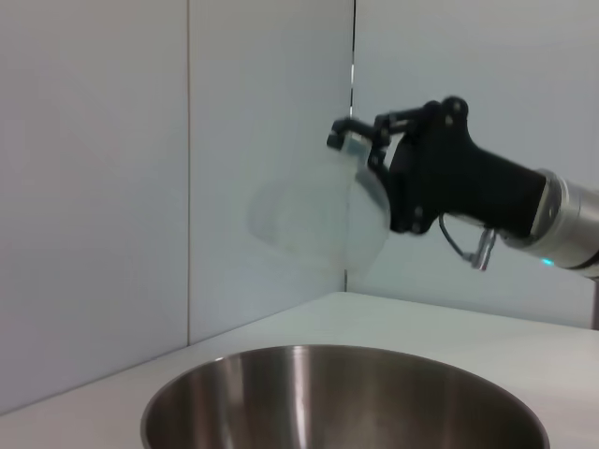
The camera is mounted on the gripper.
the bowl at <346, 394> camera depth (cm): 41.1
point <138, 338> depth estimate (cm): 63.4
the bowl at <346, 394> → point <36, 370> length (cm): 30.1
point <270, 272> z-depth (cm): 84.2
depth reading for point <528, 373> (cm): 63.8
3D distance between point <187, 433> and point <528, 373> (cm): 43.7
